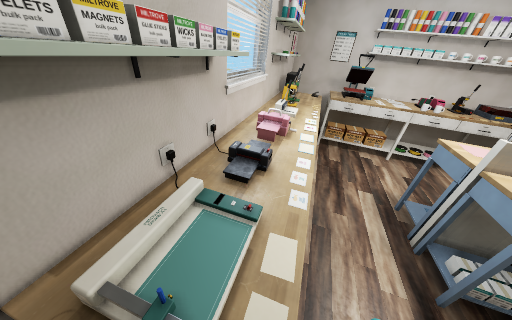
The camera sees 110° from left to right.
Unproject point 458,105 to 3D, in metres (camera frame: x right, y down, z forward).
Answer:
(3.086, -0.830, 2.751)

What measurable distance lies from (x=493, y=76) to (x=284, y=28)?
330.5cm

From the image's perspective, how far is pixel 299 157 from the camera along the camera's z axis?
1140mm

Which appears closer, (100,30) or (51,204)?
(100,30)

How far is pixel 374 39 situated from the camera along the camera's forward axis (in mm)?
2963

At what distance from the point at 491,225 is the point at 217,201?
6.803ft

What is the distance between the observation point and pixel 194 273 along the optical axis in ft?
1.605

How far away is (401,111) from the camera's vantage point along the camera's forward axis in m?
2.728

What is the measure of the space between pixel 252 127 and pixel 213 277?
1.173 metres

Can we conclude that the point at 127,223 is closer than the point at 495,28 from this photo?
Yes

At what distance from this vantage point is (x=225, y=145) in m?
1.185

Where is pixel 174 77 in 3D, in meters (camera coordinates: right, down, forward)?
(-0.336, -0.340, 0.744)

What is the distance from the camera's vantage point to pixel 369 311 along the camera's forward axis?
1.222 m

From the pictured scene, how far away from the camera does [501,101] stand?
283.1 cm

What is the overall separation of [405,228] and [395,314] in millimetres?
950

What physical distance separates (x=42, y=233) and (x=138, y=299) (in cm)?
31.8

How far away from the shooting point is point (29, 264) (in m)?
0.448

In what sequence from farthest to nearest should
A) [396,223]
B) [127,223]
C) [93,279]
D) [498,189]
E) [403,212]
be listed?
[403,212], [396,223], [498,189], [127,223], [93,279]

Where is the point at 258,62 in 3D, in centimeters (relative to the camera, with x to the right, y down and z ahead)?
(2.6, -100.9, 186.7)

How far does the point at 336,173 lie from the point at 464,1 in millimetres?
2925

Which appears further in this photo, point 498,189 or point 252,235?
point 498,189

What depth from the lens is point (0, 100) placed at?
34.6cm

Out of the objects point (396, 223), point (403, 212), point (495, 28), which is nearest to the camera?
point (396, 223)
